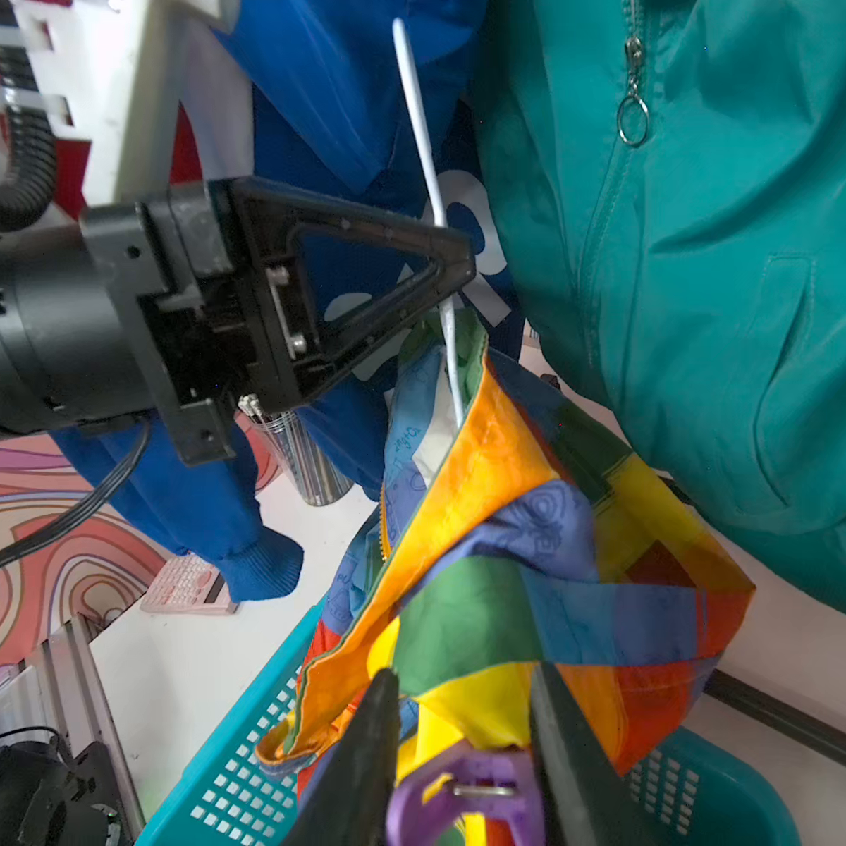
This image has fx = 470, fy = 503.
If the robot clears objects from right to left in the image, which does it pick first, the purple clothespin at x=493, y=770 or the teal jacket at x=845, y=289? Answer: The teal jacket
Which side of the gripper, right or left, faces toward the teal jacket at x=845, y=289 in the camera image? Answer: Right
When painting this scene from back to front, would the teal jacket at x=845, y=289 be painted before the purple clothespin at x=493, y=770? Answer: Yes
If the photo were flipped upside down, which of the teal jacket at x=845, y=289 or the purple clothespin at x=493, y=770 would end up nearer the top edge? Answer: The purple clothespin
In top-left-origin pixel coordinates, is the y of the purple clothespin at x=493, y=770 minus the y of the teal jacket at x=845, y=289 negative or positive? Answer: Positive
